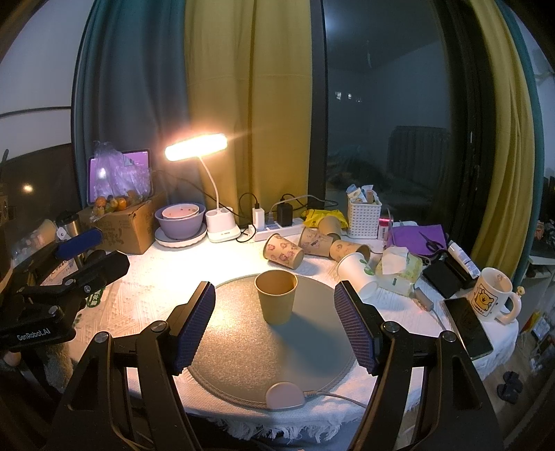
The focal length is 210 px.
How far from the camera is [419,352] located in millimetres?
59

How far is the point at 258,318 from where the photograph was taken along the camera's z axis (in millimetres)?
359

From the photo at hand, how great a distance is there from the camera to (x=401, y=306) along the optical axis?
1.170ft

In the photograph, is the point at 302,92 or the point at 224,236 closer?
the point at 302,92

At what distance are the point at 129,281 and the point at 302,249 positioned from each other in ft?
1.42

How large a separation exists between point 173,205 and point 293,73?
558 mm

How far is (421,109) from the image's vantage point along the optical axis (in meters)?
0.69

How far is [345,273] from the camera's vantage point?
0.41 m

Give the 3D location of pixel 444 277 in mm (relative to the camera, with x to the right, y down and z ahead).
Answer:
(405, 118, 378)

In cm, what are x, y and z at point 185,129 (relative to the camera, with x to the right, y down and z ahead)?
(-26.2, -29.0, 55.0)

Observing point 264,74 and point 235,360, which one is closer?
point 235,360

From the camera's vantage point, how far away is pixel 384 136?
0.71 meters

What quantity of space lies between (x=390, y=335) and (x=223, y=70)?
0.65m

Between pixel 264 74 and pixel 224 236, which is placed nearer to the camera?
pixel 264 74

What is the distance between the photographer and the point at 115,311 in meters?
0.33

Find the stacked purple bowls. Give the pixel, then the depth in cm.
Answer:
[180, 220], 56.6 cm

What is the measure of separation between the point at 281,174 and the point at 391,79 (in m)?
0.63

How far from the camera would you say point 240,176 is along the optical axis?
650 millimetres

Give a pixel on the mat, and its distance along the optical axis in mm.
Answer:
(231, 347), 298 mm
